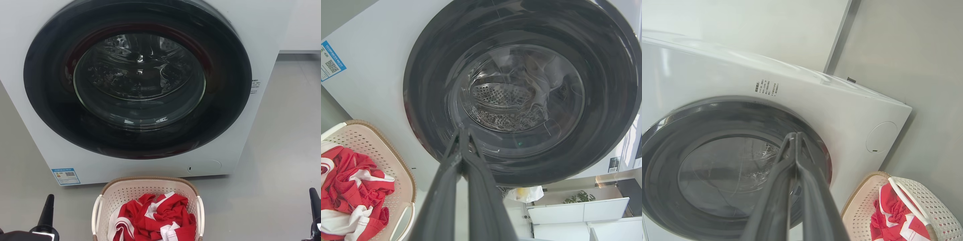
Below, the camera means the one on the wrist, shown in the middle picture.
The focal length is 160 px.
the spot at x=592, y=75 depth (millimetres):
322
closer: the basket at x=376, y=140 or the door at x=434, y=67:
door
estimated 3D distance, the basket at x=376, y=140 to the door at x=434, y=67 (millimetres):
253
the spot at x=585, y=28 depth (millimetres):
275
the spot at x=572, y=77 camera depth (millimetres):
341
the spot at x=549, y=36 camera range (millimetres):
295
